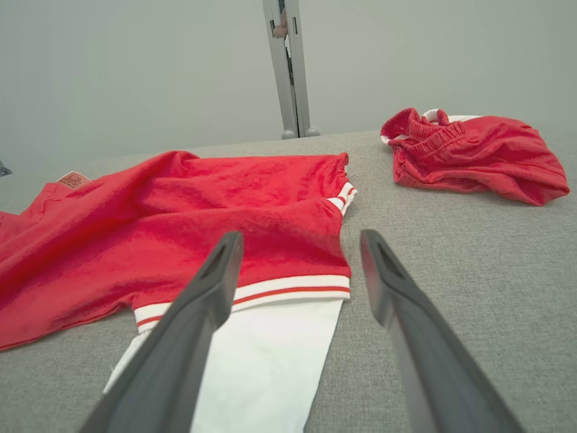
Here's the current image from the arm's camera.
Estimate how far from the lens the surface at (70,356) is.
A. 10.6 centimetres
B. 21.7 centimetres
B
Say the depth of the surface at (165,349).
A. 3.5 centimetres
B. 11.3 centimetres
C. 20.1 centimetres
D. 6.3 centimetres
D
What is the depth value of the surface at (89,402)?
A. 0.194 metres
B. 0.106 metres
A
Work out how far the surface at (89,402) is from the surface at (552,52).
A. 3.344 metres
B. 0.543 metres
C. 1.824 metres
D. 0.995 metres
D
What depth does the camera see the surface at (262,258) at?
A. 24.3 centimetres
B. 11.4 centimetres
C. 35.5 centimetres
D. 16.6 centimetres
A
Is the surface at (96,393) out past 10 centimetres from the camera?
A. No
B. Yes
B
